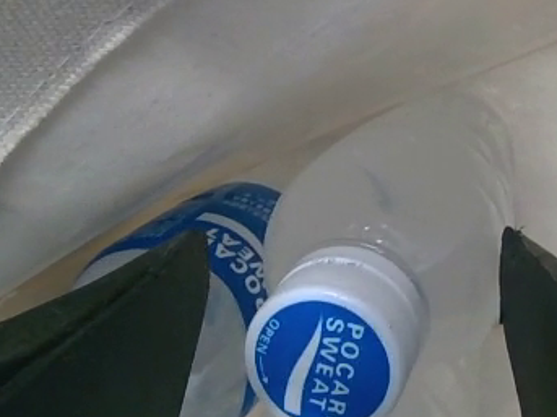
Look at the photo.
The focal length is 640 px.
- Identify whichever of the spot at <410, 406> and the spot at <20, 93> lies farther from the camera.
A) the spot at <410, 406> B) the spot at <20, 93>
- A
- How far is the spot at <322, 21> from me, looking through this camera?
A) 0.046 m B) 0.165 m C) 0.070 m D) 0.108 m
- D
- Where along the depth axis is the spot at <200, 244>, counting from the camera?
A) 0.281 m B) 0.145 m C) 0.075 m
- B
